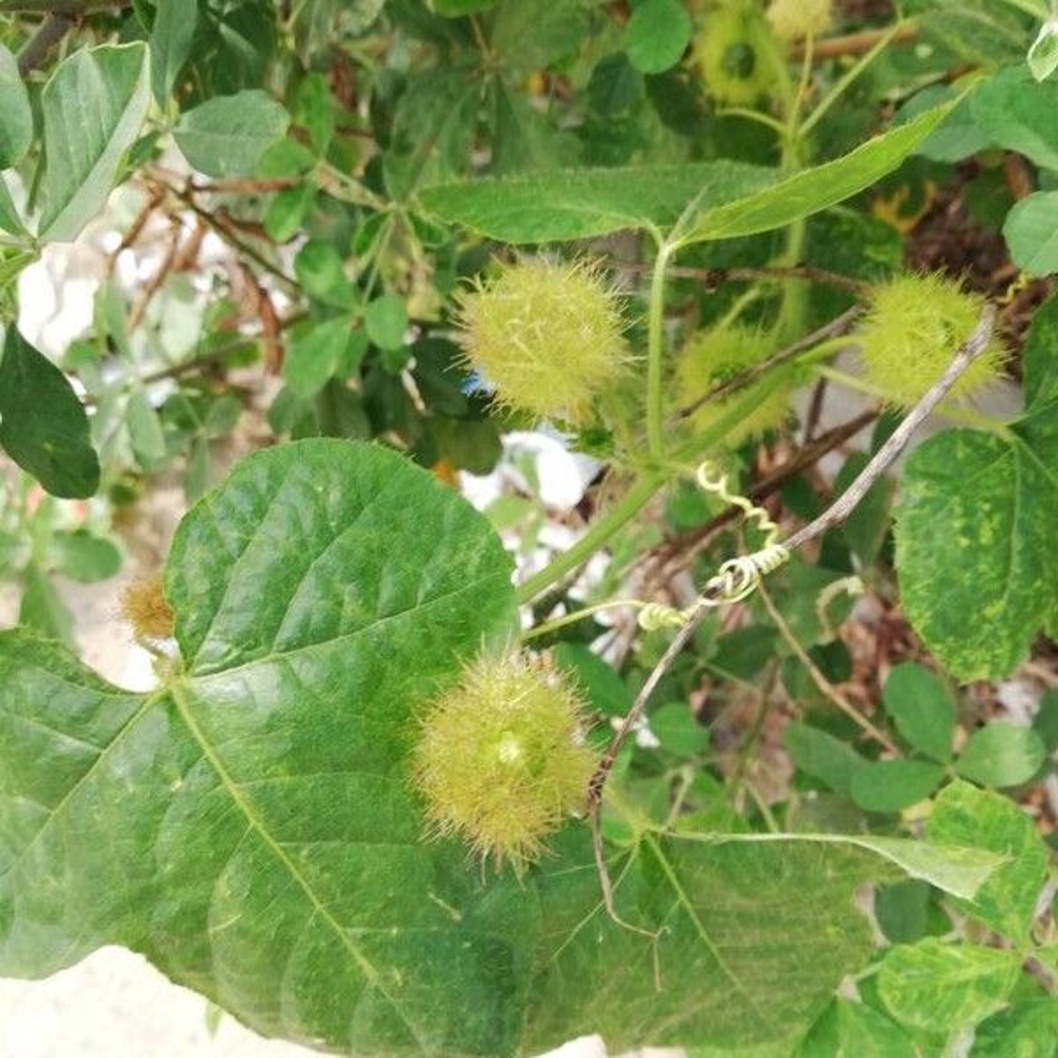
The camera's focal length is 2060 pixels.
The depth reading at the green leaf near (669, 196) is 39.6 centimetres.
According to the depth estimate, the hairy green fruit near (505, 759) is 34.9 centimetres from the camera.
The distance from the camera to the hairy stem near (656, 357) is 36.9 centimetres.
